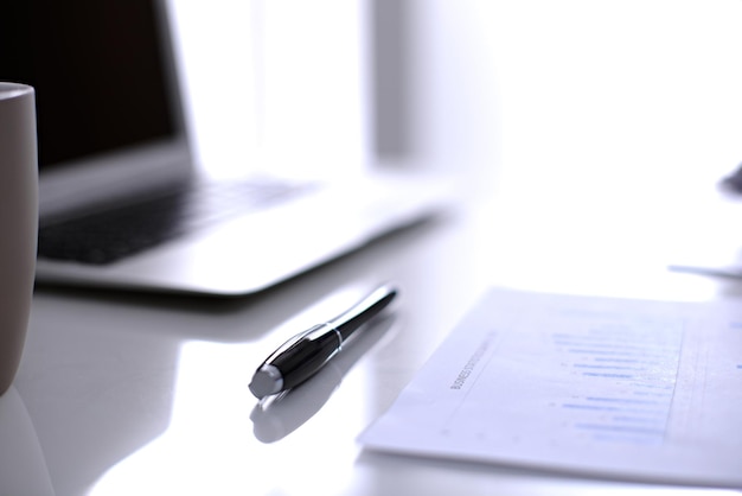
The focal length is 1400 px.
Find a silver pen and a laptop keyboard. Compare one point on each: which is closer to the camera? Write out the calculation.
Silver pen: at (315, 347), depth ≈ 60.5 cm
Laptop keyboard: at (157, 218), depth ≈ 85.3 cm
Comparison: 60.5 < 85.3
Answer: silver pen
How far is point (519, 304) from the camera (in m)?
0.706
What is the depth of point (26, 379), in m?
0.609
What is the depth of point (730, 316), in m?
0.685
